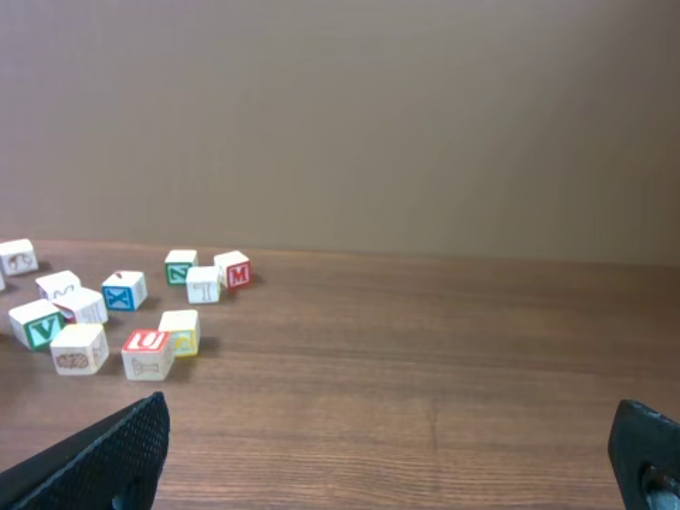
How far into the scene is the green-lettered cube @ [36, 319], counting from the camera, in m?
0.396
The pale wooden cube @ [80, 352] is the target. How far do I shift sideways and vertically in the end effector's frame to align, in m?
left by 0.252; down by 0.155
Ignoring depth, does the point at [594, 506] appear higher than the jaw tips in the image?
no
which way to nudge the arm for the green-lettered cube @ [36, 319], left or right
left
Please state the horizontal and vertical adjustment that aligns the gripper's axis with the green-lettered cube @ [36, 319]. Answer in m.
left by 0.309; down by 0.145
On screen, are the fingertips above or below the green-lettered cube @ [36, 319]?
below
